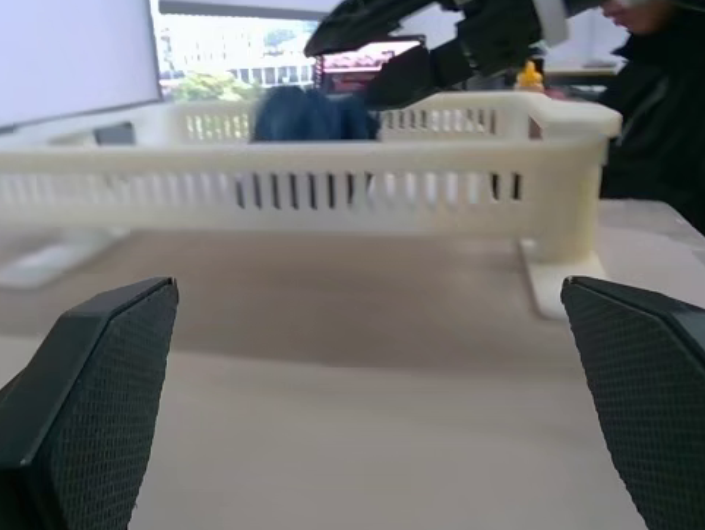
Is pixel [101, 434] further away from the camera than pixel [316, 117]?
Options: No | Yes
No
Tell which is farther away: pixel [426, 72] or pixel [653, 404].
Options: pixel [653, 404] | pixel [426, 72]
pixel [426, 72]
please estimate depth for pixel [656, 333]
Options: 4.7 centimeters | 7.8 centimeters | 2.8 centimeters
7.8 centimeters
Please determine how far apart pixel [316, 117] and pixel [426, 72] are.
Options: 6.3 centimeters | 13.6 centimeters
6.3 centimeters
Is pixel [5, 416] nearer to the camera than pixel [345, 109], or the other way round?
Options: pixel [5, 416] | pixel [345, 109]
pixel [5, 416]
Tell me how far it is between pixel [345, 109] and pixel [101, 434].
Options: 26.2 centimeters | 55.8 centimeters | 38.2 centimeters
26.2 centimeters
